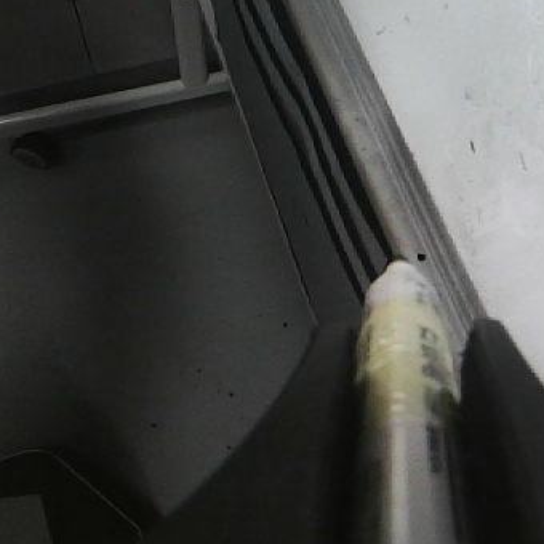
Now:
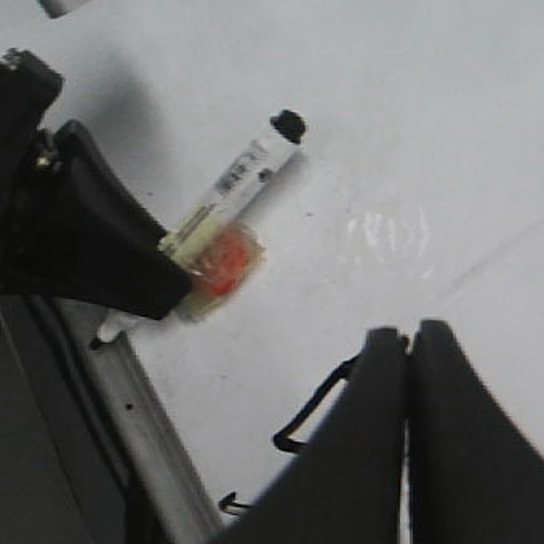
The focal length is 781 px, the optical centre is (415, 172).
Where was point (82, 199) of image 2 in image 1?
moved
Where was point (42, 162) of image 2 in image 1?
moved
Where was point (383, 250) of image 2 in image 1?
out of view
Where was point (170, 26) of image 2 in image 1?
out of view
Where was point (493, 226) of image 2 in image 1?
out of view
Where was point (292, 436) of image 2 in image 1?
out of view
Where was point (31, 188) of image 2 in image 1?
moved
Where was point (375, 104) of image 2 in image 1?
out of view
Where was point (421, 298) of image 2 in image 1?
out of view
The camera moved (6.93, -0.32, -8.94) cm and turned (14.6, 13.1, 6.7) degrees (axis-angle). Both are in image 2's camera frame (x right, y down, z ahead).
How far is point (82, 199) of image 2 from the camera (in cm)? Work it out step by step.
In image 1: it moved, so can't triangulate
Depth by eye ≈ 27.7 cm
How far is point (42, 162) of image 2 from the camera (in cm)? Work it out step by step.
In image 1: it moved, so can't triangulate
Depth by eye ≈ 27.7 cm
